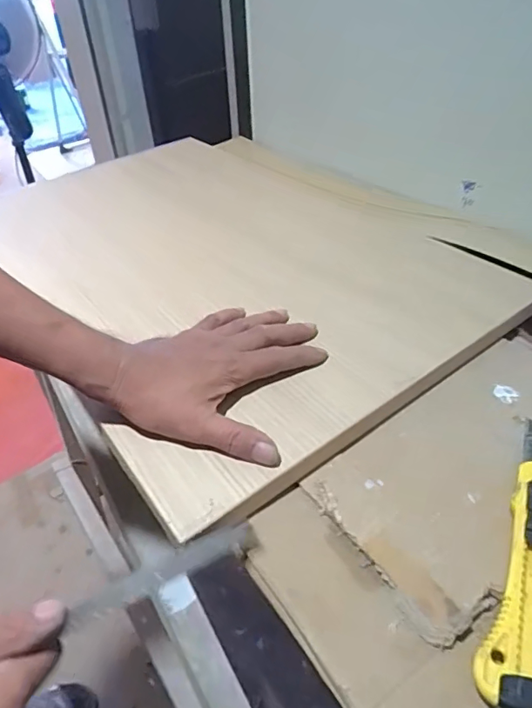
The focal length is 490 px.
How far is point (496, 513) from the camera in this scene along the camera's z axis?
31.4 cm

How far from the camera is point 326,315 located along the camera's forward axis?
1.477ft

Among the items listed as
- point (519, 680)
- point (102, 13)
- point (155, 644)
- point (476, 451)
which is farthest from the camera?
point (102, 13)

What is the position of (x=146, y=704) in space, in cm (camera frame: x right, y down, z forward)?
(-24.3, 71.0, 101.8)

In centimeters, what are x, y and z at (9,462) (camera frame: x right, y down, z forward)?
(-84.5, 35.5, 159.8)

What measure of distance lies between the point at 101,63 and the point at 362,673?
1.681 m

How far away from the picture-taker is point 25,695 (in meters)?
0.251

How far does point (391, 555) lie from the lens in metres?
0.298

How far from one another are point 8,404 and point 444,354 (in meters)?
1.589

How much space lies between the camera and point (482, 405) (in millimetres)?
384

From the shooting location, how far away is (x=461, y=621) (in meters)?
0.266

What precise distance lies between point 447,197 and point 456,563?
568 mm

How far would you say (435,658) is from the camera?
26.2cm

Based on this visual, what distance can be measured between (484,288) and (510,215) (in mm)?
294

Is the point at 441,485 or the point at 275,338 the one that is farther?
the point at 275,338

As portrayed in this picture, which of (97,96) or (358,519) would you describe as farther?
(97,96)

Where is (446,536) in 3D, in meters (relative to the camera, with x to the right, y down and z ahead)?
(0.107, 0.108, 0.305)

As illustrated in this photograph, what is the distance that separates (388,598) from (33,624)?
192mm

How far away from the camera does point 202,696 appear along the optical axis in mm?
478

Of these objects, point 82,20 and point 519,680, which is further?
point 82,20

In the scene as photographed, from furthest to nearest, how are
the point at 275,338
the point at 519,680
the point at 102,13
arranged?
the point at 102,13, the point at 275,338, the point at 519,680

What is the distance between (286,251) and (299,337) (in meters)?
0.173

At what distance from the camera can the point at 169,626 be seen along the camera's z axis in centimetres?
48.8
